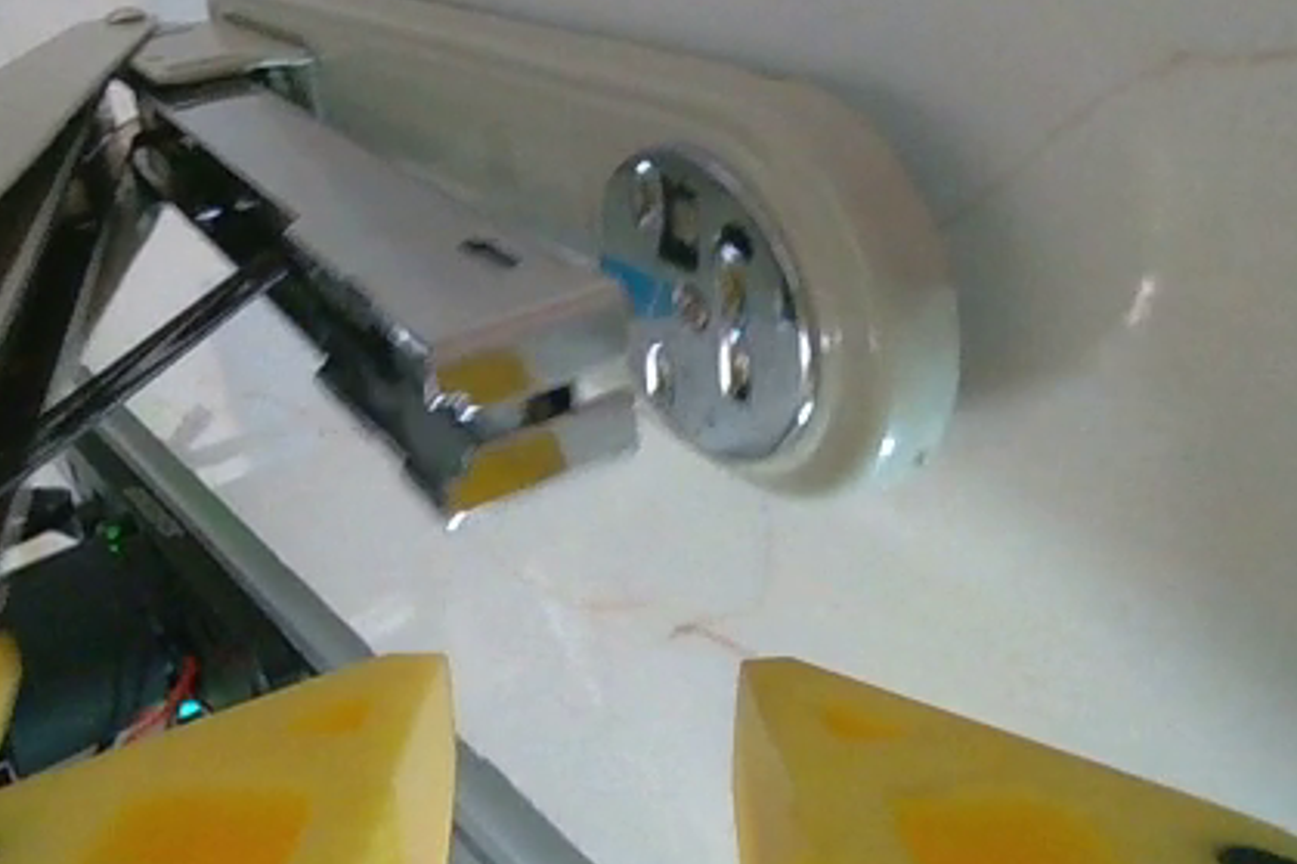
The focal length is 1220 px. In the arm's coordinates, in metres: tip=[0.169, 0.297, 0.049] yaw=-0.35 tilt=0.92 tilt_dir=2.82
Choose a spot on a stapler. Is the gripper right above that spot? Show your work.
Stapler: at (524, 125)
Spot straight below the gripper: (928, 517)
Gap right in the picture ≈ -0.045 m
Gap up in the picture ≈ 0.028 m
Picture right, in the arm's axes = (cos(yaw), sin(yaw)) = (cos(-0.35), sin(-0.35)) = (0.939, -0.343)
Picture up, in the arm's axes = (-sin(yaw), cos(yaw)) = (0.343, 0.939)
Move = gap right * picture right + gap up * picture up = -0.045 * (0.939, -0.343) + 0.028 * (0.343, 0.939) = (-0.033, 0.042) m
Goal = tip + move = (0.169, 0.297) + (-0.033, 0.042) = (0.136, 0.339) m
Distance to move = sqrt((-0.033)^2 + 0.042^2) = 0.053 m
Lined up (within 0.02 m)? 0.053 >= 0.02, so no
